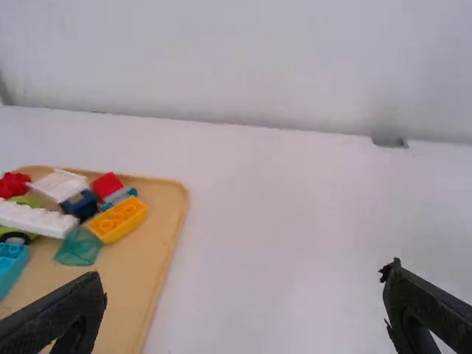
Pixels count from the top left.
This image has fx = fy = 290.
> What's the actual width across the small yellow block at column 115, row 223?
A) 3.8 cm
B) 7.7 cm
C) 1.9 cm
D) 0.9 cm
A
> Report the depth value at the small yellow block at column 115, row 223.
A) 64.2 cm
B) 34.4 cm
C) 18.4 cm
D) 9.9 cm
B
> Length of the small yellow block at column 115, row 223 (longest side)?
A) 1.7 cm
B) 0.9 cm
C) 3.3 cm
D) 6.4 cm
D
